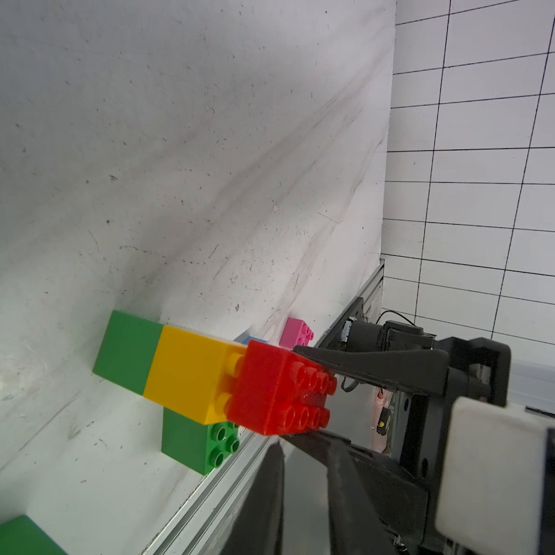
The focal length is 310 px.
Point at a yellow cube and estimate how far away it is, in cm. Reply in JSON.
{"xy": [197, 363], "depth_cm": 13.6}
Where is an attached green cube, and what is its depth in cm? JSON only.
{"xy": [132, 336], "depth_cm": 15.4}
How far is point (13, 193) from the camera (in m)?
0.121
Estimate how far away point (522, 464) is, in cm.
7.1
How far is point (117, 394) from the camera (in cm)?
17.3
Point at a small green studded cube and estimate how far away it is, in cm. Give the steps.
Pixel: (200, 446)
Edges: (162, 436), (234, 452)
Apparent size = √((234 − 162)² + (452 − 436)²) = 74 px
Real size ≈ 4.8 cm
Distance = focal length × real size / apparent size = 310 × 4.8 / 74 = 20.1 cm
